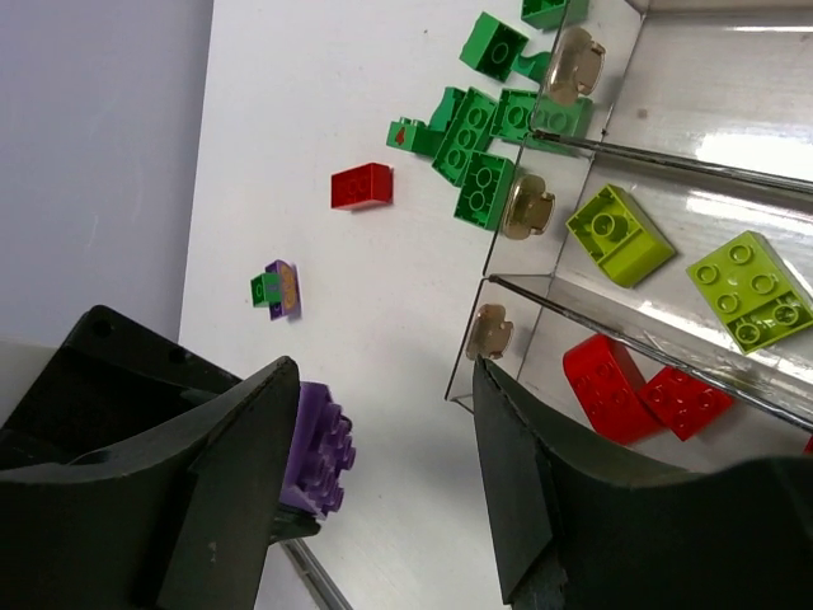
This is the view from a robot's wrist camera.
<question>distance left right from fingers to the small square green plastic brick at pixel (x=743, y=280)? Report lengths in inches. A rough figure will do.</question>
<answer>6 in to the right.</answer>
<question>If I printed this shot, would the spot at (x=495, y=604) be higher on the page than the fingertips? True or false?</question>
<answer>False.</answer>
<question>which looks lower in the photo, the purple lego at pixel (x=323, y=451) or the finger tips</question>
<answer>The purple lego at pixel (x=323, y=451).</answer>
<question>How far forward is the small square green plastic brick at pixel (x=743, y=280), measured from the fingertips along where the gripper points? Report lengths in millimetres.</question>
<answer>Roughly 71 mm.</answer>
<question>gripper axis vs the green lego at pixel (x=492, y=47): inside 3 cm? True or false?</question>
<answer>False.</answer>
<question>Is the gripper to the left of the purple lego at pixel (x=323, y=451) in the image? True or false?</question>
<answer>False.</answer>
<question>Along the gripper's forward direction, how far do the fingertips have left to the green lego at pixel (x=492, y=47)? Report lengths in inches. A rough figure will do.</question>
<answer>Roughly 10 in.</answer>
